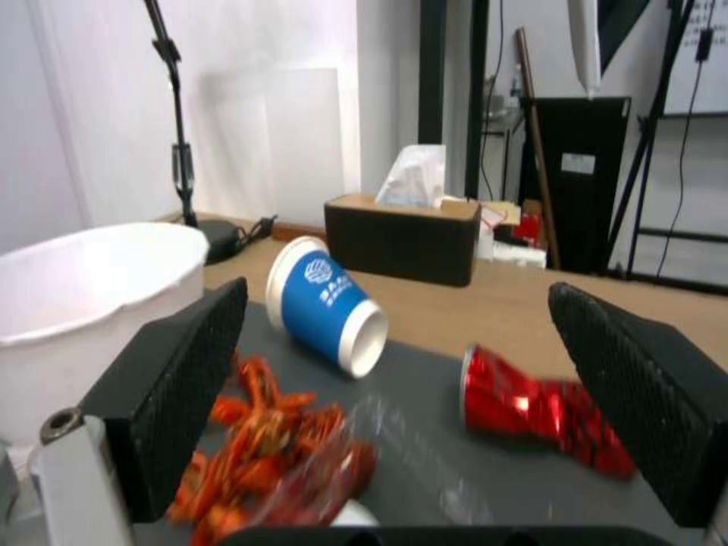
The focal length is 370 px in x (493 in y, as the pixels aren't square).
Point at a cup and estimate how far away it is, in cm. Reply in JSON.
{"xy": [327, 303], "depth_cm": 36.0}
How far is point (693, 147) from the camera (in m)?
1.96
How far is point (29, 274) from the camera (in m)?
0.40
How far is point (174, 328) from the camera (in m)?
0.09
